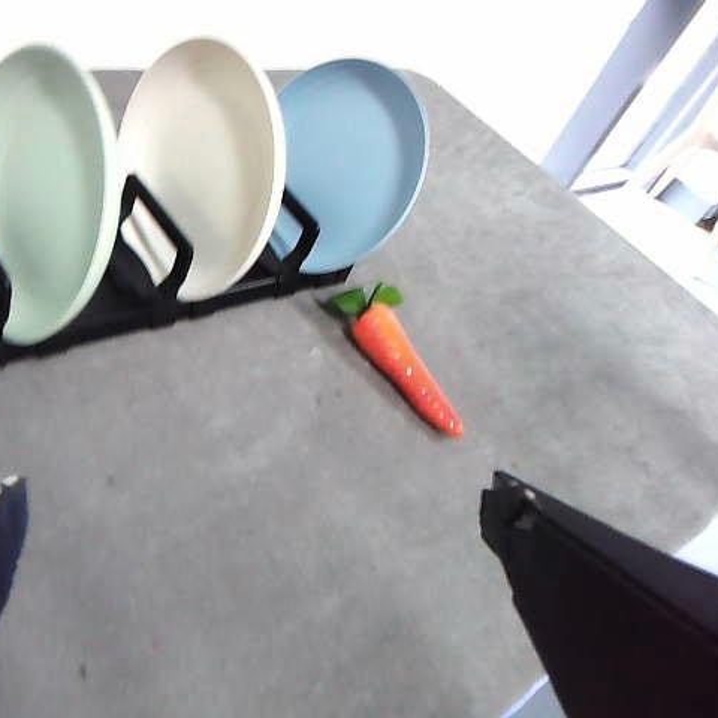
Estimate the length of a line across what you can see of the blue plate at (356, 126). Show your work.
Actual size ≈ 18.6 cm
Edges: (348, 61), (365, 254)
Apparent size = √((365 − 348)² + (254 − 61)²) = 194 px
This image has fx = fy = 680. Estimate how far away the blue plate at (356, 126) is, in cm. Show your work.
Depth = focal length × actual size ÷ apparent size = 680 × 18.6 ÷ 194 = 65.2 cm
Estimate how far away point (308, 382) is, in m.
0.586
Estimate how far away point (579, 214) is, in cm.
96.1
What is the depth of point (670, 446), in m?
0.670
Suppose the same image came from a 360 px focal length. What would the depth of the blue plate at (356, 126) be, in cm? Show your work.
Depth = focal length × actual size ÷ apparent size = 360 × 18.6 ÷ 194 = 34.5 cm
